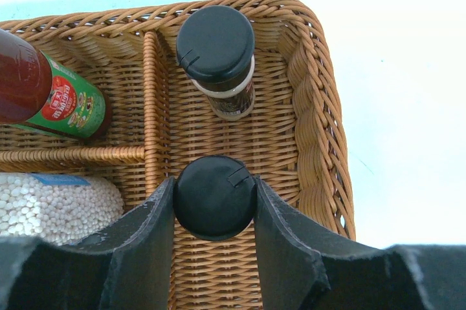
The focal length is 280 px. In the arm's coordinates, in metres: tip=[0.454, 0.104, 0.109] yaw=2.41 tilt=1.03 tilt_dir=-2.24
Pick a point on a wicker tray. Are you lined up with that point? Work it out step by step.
Wicker tray: at (114, 44)
Spot straight below the gripper: (215, 186)
Gap right in the image ≈ -0.087 m
Gap up in the image ≈ 0.114 m
Image right, in the arm's axes = (cos(yaw), sin(yaw)) = (cos(2.41), sin(2.41)) = (-0.744, 0.668)
Image up, in the arm's axes = (-sin(yaw), cos(yaw)) = (-0.668, -0.744)
Move = gap right * image right + gap up * image up = -0.087 * (-0.744, 0.668) + 0.114 * (-0.668, -0.744) = (-0.011, -0.143) m
Target = tip + move = (0.454, 0.104) + (-0.011, -0.143) = (0.443, -0.039) m
Length of the move = sqrt((-0.011)^2 + (-0.143)^2) = 0.143 m
Lined up (within 0.02 m)? 0.143 >= 0.02, so no
